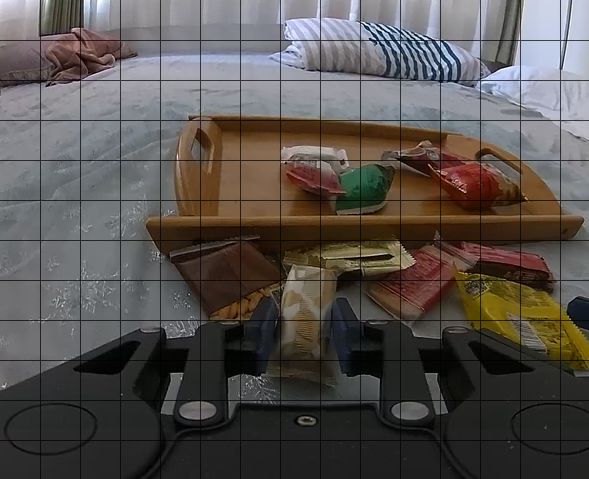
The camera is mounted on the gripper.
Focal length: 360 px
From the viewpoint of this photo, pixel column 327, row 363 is 13.3 centimeters away.
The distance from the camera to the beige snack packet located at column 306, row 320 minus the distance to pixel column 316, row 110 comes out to -43.0 centimeters.
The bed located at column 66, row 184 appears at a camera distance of 26.6 centimeters.
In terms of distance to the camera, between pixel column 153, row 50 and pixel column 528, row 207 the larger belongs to pixel column 153, row 50.
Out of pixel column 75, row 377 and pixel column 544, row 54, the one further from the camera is pixel column 544, row 54.
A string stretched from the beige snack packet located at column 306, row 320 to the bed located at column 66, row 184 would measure 25.1 centimeters.
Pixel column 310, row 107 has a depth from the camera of 59.6 centimeters.
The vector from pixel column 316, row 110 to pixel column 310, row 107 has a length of 3.3 centimeters.
